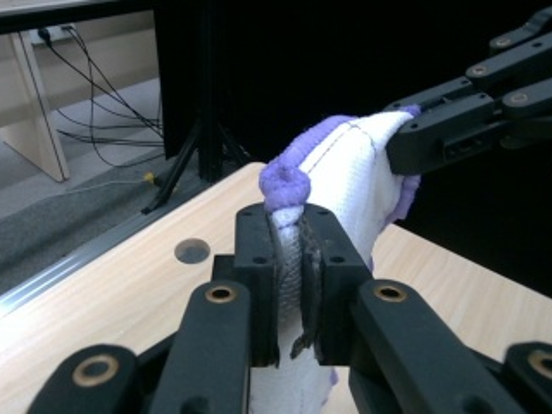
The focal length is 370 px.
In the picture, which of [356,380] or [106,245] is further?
[106,245]

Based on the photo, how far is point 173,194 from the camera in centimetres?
156.7

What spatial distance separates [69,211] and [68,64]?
57.6 cm

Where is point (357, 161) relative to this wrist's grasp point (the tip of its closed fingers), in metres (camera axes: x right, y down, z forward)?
(0.028, -0.023, 0.029)

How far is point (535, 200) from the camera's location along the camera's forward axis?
95.3cm

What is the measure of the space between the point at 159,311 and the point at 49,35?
51.86 inches

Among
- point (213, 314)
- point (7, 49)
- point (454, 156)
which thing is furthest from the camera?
point (7, 49)

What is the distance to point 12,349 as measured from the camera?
14.75 inches

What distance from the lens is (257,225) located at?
0.094 meters

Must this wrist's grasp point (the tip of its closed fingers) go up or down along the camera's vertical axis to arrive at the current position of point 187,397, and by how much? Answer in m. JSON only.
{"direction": "down", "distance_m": 0.018}

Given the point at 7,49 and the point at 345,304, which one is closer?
the point at 345,304

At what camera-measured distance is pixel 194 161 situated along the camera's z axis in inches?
68.56

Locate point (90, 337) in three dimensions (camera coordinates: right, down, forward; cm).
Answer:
(-20.3, 14.3, 39.5)

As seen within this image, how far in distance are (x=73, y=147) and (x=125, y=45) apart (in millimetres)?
596

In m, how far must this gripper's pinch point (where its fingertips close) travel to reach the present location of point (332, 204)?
0.022

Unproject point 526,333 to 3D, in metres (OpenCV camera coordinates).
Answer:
(0.297, 0.151, 0.462)

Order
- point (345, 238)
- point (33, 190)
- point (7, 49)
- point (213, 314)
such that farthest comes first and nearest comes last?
1. point (33, 190)
2. point (7, 49)
3. point (345, 238)
4. point (213, 314)

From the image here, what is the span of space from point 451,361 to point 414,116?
0.395 ft

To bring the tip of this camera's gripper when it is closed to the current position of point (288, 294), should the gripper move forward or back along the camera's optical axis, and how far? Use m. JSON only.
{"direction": "back", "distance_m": 0.020}

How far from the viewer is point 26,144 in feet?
5.271

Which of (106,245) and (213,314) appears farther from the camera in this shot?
(106,245)

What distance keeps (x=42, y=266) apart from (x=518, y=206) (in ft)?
4.760

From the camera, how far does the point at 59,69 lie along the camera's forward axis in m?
1.377

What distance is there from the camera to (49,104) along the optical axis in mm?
1398

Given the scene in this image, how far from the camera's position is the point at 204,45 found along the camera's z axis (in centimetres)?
126.1

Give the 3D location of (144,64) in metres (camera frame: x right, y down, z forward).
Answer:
(-0.602, -0.650, 1.661)

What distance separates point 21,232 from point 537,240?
1.659 meters
